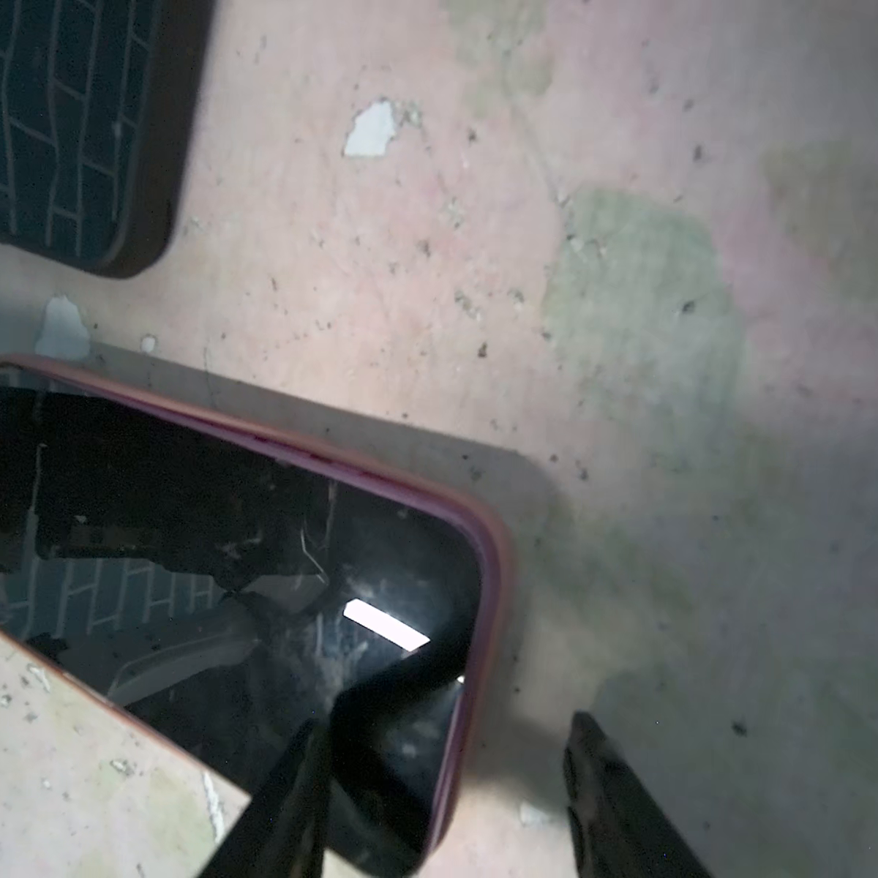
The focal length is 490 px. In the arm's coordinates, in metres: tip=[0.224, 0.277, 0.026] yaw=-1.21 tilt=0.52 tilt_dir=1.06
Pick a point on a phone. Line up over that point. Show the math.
Phone: pixel (218, 568)
Where the gripper would land: (436, 742)
Gap right in the picture: about -0.051 m
Gap up in the picture: about 0.028 m
Picture right, in the arm's axes = (cos(yaw), sin(yaw)) = (cos(-1.21), sin(-1.21)) = (0.353, -0.936)
Picture up, in the arm's axes = (-sin(yaw), cos(yaw)) = (0.936, 0.353)
Move = gap right * picture right + gap up * picture up = -0.051 * (0.353, -0.936) + 0.028 * (0.936, 0.353) = (0.008, 0.058) m
Target = tip + move = (0.224, 0.277) + (0.008, 0.058) = (0.232, 0.335) m
Distance to move = sqrt(0.008^2 + 0.058^2) = 0.059 m
Lined up before the move (within 0.02 m)? 0.059 >= 0.02, so no
